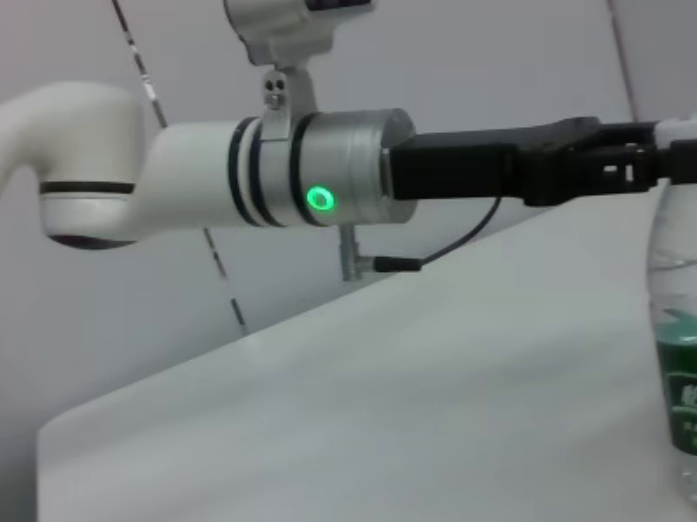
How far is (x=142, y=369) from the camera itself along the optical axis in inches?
36.33

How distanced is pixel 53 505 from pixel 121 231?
231 millimetres

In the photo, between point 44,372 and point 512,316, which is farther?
point 44,372

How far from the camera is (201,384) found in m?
0.819

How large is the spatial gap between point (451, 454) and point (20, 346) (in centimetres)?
43.7

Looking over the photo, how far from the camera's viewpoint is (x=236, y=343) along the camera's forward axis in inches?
34.61

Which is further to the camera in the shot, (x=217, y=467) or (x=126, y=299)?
(x=126, y=299)

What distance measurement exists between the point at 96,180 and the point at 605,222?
0.455m

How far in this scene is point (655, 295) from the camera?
0.454 metres

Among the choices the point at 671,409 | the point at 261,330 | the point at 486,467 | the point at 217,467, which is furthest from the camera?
the point at 261,330

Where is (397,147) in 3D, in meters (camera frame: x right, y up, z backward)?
(0.024, 0.055, -0.514)

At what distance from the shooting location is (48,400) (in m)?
0.900

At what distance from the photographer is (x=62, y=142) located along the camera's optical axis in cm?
56.8

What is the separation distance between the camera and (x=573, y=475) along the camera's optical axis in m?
0.538

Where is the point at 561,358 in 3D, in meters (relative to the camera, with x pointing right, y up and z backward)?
(0.136, -0.062, -0.667)

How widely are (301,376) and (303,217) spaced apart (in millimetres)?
255

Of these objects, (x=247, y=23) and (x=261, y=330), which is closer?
(x=247, y=23)

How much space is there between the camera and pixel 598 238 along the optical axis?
840 millimetres

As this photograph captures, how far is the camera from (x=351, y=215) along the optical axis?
1.758 feet

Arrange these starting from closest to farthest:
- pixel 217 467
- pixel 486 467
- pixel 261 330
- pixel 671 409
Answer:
1. pixel 671 409
2. pixel 486 467
3. pixel 217 467
4. pixel 261 330

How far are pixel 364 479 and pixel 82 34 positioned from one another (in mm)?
443

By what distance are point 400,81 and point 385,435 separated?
381 millimetres

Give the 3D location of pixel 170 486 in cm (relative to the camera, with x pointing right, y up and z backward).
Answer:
(-11.4, -14.4, -67.5)
